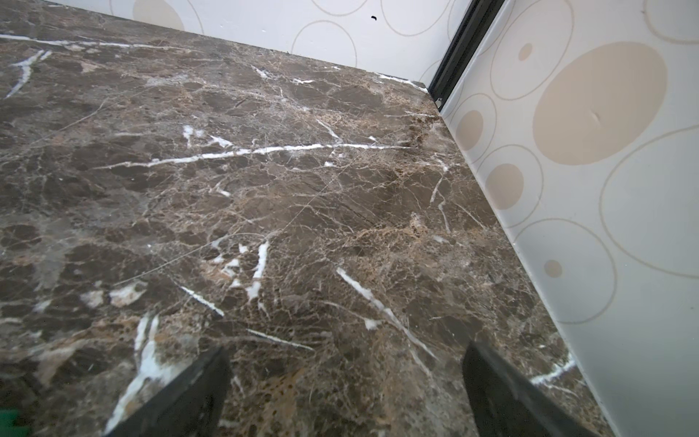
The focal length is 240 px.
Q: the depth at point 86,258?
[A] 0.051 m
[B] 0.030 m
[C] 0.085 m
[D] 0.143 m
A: [D]
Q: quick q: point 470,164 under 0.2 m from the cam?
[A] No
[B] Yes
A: [A]
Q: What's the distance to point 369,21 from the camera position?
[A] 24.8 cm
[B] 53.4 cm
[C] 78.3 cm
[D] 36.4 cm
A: [D]
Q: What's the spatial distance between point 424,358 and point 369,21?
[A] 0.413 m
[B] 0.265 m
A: [A]
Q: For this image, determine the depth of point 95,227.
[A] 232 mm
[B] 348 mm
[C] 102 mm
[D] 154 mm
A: [D]
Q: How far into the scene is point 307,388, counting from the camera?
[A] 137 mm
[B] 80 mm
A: [A]
